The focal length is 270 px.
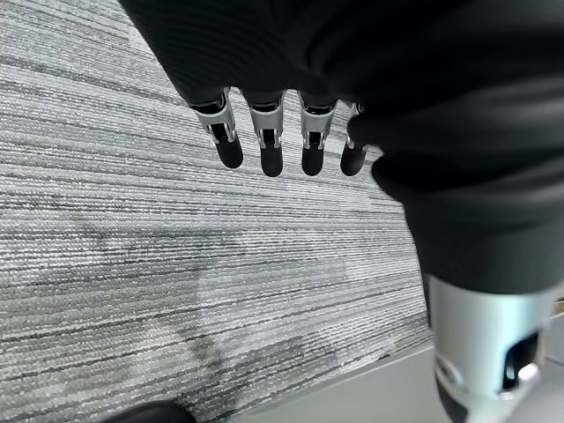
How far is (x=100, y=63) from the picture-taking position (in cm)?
35.2

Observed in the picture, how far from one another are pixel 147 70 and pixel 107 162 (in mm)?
171

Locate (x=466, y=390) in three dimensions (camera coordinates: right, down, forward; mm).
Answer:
(47, 43, 72)

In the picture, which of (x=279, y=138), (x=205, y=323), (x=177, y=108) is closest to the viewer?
(x=279, y=138)

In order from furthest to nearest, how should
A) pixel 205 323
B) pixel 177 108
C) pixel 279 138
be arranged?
1. pixel 177 108
2. pixel 205 323
3. pixel 279 138

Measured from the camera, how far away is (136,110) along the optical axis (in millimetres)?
354

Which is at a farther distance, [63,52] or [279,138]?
[63,52]

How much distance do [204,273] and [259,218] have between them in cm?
11.9

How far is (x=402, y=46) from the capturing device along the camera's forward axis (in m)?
0.047

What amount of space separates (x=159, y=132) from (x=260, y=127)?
0.866 feet

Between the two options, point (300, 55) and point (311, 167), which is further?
point (311, 167)

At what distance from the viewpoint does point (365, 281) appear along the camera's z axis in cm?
47.1

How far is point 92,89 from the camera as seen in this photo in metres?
0.332

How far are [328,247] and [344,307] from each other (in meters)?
0.098

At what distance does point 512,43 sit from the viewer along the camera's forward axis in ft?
0.132

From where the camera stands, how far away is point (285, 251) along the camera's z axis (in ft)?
1.312

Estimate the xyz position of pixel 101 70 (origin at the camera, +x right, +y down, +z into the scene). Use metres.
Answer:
(-0.236, -0.198, 0.350)

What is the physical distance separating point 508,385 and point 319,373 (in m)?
0.321

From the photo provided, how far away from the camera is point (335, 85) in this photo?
2.48 inches

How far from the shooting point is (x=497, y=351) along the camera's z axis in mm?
64

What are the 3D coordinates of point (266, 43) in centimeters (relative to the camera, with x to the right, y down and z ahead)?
(-0.5, -4.4, 6.6)

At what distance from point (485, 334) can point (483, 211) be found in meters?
0.031

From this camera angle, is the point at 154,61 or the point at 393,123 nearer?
the point at 393,123
